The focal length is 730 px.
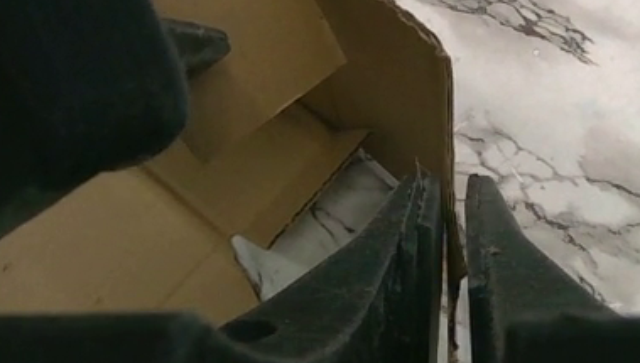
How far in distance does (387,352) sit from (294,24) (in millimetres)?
111

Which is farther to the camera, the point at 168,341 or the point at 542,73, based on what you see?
the point at 542,73

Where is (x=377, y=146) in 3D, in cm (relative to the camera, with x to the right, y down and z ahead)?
(1.8, -1.1, 22.9)

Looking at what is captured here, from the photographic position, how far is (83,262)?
9.92 inches

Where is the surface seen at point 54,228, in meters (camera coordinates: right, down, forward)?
(-0.082, 0.014, 0.260)

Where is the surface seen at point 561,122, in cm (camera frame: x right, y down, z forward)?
(8.1, -1.9, 23.8)

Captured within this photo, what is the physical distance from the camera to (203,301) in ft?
0.78

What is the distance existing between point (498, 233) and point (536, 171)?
0.444ft

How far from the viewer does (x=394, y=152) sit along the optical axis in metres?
0.22

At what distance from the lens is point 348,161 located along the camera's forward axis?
23.9 cm

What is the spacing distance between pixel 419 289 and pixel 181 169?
0.16 meters

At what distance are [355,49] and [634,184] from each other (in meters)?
0.10

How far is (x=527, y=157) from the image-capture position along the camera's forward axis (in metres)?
0.24

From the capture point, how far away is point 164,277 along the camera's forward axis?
0.798 ft

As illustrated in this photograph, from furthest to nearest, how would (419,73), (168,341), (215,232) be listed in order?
(215,232) → (419,73) → (168,341)

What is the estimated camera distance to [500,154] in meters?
0.24

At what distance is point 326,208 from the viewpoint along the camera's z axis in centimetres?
24.3

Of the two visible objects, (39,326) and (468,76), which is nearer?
(39,326)

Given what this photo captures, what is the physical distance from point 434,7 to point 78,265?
147mm

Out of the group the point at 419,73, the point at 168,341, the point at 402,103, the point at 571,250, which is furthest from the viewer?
the point at 571,250

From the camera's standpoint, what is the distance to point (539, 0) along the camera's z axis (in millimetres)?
262

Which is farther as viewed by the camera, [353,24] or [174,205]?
[174,205]

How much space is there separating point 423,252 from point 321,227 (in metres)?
0.12
